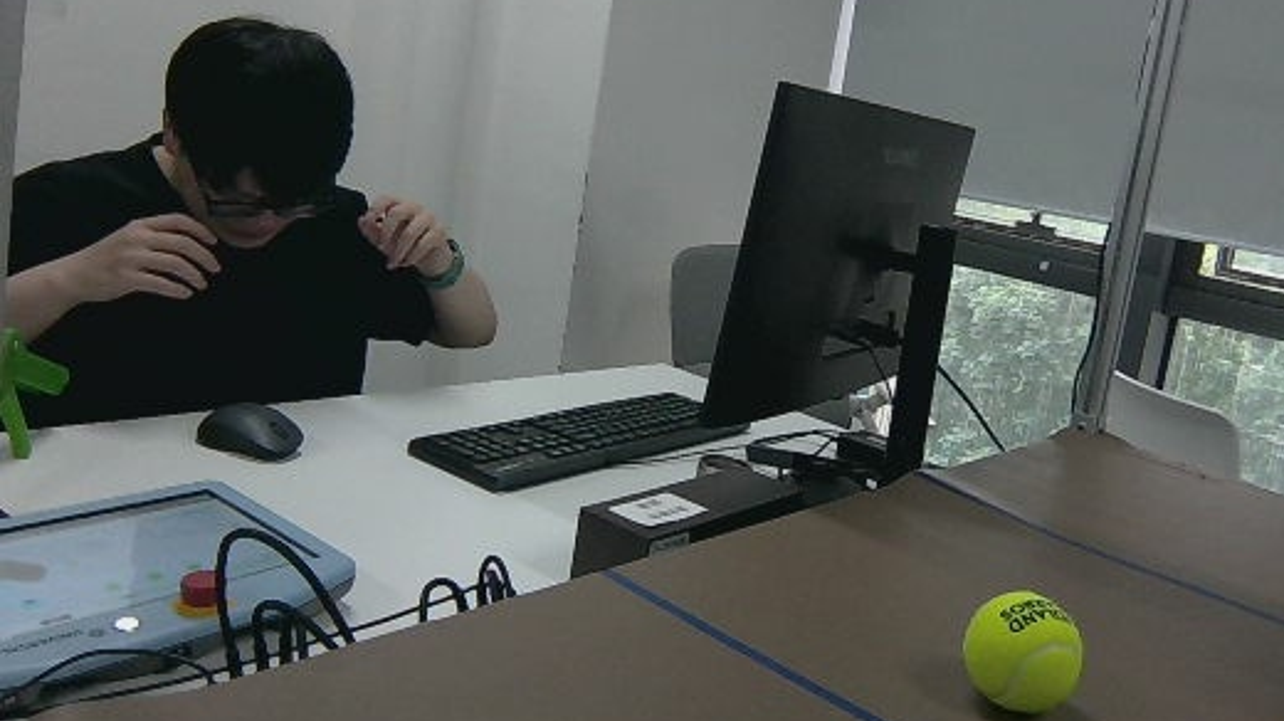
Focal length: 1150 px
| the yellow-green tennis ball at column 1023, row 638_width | 6.8cm |
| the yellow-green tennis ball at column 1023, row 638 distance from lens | 65.2cm |
